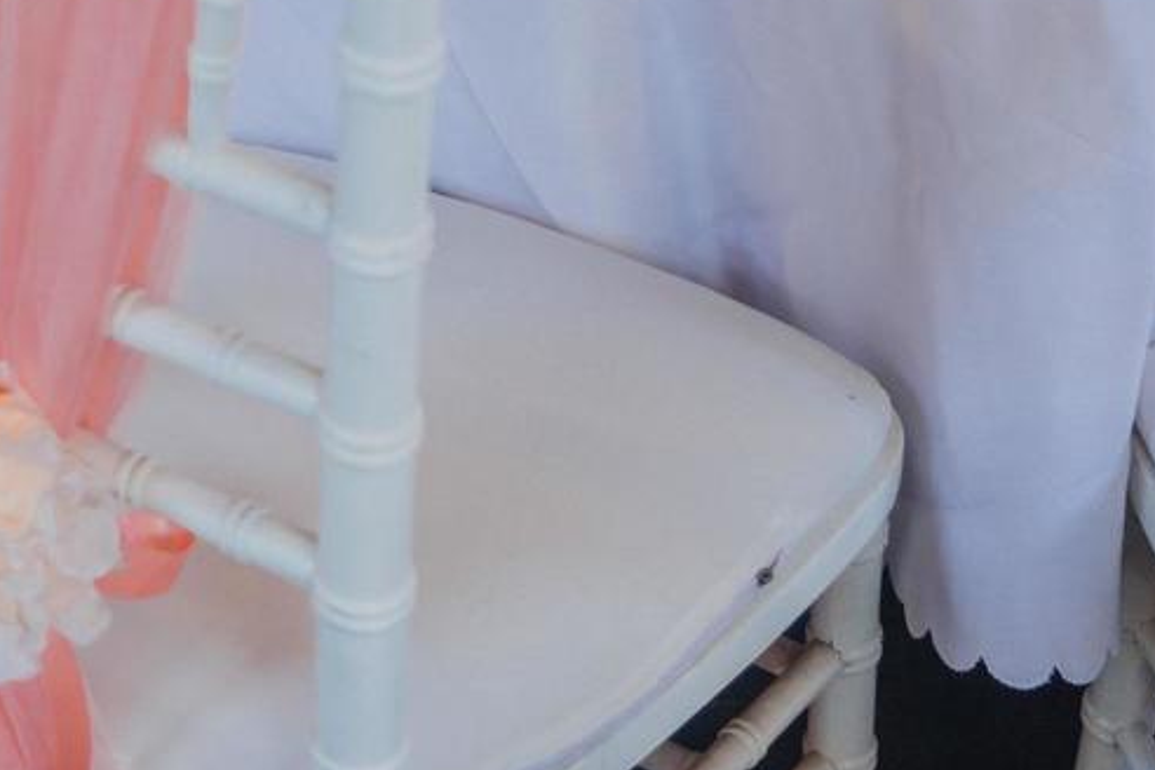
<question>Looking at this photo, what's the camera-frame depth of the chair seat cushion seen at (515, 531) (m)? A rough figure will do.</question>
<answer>1.8 m</answer>
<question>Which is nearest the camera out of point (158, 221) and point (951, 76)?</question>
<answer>Point (158, 221)</answer>
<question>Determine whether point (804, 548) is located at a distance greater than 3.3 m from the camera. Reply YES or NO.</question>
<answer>NO</answer>
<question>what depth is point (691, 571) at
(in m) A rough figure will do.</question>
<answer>1.8 m</answer>
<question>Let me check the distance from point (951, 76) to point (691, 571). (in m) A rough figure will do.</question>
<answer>0.3 m</answer>
